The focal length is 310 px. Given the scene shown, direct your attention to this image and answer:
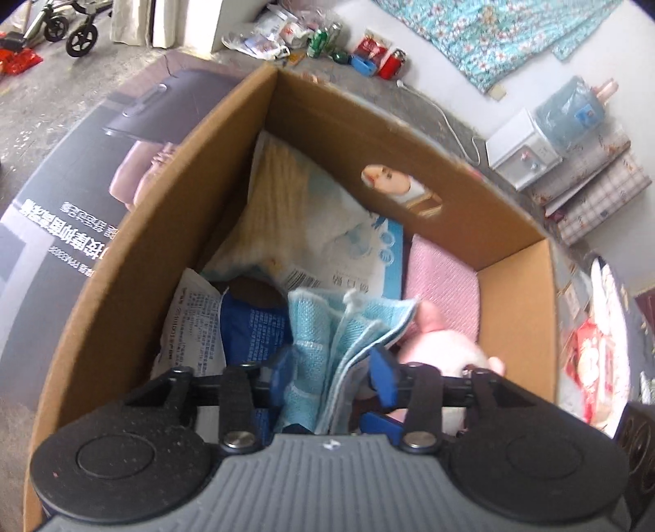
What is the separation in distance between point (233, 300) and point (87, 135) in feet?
1.05

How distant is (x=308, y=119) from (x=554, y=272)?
0.25m

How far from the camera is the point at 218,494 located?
4.3cm

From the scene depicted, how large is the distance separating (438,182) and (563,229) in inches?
78.42

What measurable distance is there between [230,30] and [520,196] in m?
1.80

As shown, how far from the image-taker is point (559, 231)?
1.61m

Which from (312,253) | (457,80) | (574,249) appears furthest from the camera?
(574,249)

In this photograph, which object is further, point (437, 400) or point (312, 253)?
point (312, 253)

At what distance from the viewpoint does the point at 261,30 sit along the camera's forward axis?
1.12 meters

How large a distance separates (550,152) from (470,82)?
564 mm

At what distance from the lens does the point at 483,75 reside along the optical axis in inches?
46.59

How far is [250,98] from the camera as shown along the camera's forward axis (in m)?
0.16

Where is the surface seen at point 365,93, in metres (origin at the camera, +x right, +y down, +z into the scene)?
(0.168, -0.931, 1.308)

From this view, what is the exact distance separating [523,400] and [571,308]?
546 mm

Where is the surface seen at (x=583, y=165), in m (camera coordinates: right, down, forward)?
(1.429, -0.660, 1.200)

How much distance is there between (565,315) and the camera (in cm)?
43.1

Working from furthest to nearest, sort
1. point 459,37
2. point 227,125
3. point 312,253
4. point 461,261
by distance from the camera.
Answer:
1. point 459,37
2. point 461,261
3. point 312,253
4. point 227,125

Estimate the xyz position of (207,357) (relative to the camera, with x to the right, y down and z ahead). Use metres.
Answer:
(-0.071, 0.043, 0.162)

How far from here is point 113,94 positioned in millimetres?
286

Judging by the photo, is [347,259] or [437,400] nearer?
[437,400]

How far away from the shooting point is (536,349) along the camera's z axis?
206mm

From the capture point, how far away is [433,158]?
8.93 inches

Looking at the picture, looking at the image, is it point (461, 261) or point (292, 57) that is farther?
point (292, 57)
